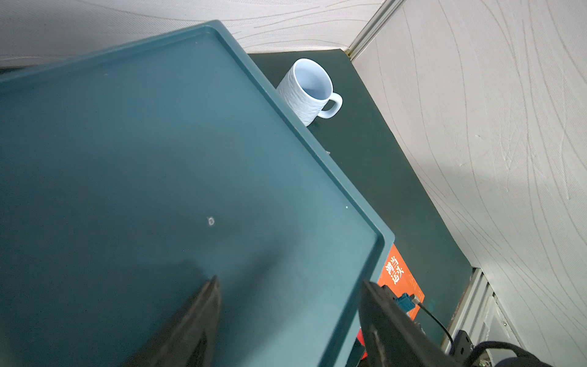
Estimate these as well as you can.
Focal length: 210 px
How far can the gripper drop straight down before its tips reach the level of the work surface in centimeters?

23.1 centimeters

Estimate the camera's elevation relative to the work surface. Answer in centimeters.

32.6 centimeters

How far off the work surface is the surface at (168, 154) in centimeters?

20.9 centimeters

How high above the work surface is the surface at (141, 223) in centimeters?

21.0 centimeters

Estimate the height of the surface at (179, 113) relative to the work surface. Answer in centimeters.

20.9 centimeters

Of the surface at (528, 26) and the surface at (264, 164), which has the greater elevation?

the surface at (528, 26)

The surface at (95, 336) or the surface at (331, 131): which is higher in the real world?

the surface at (95, 336)

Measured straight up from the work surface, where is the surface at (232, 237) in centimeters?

21.1 centimeters

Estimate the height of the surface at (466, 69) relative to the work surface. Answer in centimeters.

19.8 centimeters

